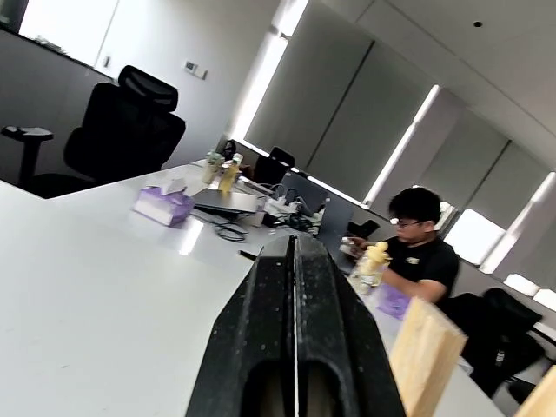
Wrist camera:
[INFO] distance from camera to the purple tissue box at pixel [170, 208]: 24.9 in.
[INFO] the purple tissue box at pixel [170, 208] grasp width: 2.9 in.
